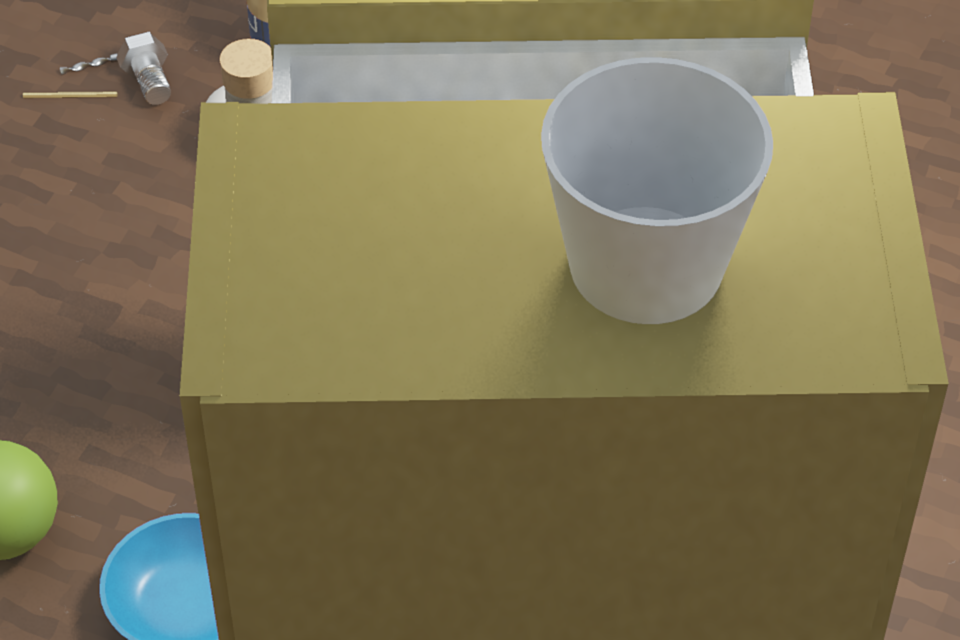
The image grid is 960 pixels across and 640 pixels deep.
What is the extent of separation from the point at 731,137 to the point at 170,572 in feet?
2.049

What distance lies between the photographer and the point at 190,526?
1472 mm

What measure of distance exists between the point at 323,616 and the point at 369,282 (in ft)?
0.570

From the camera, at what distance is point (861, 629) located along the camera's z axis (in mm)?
1095

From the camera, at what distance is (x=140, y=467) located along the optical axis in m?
1.523

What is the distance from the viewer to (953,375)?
157.1cm

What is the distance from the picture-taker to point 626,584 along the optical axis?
106.1cm

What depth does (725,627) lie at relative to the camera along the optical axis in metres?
1.091

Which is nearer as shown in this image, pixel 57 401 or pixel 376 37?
pixel 376 37

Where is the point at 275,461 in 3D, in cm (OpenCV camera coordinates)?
(-8.4, 5.8, 98.3)

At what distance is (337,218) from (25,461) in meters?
0.504

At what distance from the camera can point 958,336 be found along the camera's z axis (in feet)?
5.224

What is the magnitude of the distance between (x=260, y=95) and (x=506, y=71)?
23.2cm

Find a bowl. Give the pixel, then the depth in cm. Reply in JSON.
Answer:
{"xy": [160, 582], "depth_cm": 146.4}

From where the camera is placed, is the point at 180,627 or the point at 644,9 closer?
the point at 644,9

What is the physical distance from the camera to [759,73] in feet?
3.784

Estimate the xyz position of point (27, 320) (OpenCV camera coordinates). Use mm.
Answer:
(-304, 0, 1600)

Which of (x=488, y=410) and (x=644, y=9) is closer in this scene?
(x=488, y=410)

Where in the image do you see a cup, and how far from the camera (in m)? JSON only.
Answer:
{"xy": [653, 170], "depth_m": 0.999}
